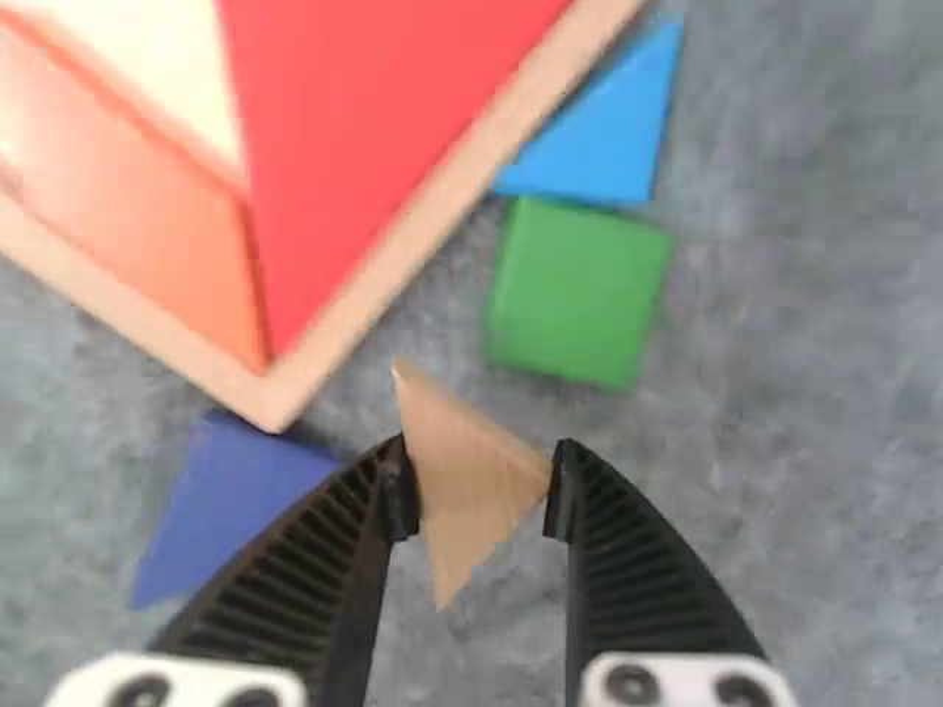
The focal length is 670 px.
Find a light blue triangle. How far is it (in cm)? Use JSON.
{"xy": [604, 124], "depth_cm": 14.0}
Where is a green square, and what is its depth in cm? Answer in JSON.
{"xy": [575, 292], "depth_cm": 14.9}
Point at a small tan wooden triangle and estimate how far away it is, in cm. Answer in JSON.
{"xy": [458, 475], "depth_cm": 12.2}
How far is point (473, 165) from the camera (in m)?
0.139
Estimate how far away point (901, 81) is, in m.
0.158
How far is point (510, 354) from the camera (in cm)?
15.1
